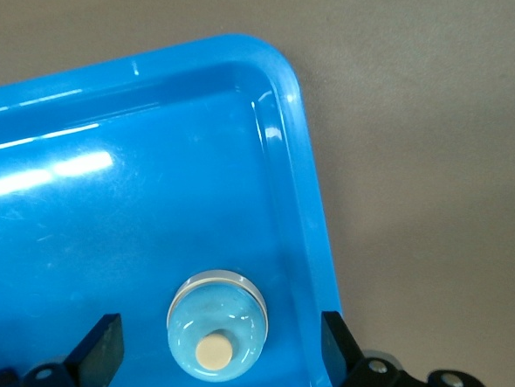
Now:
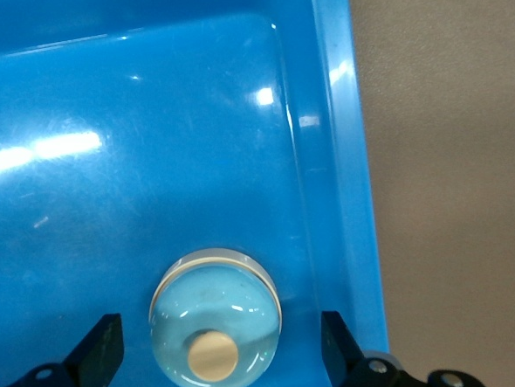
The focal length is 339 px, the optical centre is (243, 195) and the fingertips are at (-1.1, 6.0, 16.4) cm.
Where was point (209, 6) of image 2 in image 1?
[200, 87]
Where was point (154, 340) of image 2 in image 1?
[172, 342]
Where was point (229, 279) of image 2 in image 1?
[225, 295]
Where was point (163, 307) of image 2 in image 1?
[177, 317]
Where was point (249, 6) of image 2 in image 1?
[229, 86]
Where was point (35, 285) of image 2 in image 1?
[78, 300]
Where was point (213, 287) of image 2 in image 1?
[214, 301]
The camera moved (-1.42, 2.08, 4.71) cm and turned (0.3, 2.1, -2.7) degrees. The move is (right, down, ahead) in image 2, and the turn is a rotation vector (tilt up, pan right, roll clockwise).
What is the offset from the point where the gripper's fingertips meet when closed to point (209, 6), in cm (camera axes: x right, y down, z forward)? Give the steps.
Same point in image 1: (200, 87)
Lens distortion: small
Without the rotation = (200, 87) rotated by (-0.3, -2.1, 2.7) degrees = (193, 86)
Shift in y = 86 - 6 = 80 px
Pixels from centre = 86 - 195 = -109 px
Depth = (focal length · move down - pixels from centre · move ahead) / shift = (339 · 2.08 - (-109) · 4.71) / 80 = (705.12 - (-513.39)) / 80 = 1218.51 / 80 = 15.2 cm
Right of the camera = (x - centre x) · depth / focal length = (209 - 243) · 15.2 / 339 = -1.5 cm
Down from the camera = (y - centre y) · depth / focal length = (6 - 195) · 15.2 / 339 = -8.5 cm
Offset = (right, down, depth) - fingertips = (-1.5, -8.5, 15.2) - (-1.1, 6.0, 16.4) = (-0.4, -14.5, -1.2) cm
Between the fingers? no
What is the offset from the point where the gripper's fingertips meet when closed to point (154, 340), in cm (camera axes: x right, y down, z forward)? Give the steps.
Same point in image 1: (172, 342)
Lens distortion: small
Without the rotation = (172, 342) rotated by (-0.3, -2.1, 2.7) degrees = (152, 342)
Shift in x = 152 - 154 = -2 px, too small to triangulate
Estimated depth ≈ 14.8 cm
Right of the camera = (x - centre x) · depth / focal length = (154 - 243) · 14.8 / 339 = -3.9 cm
Down from the camera = (y - centre y) · depth / focal length = (340 - 195) · 14.8 / 339 = 6.3 cm
Offset = (right, down, depth) - fingertips = (-3.9, 6.3, 14.8) - (-1.1, 6.0, 16.4) = (-2.8, 0.3, -1.6) cm
Between the fingers? maybe
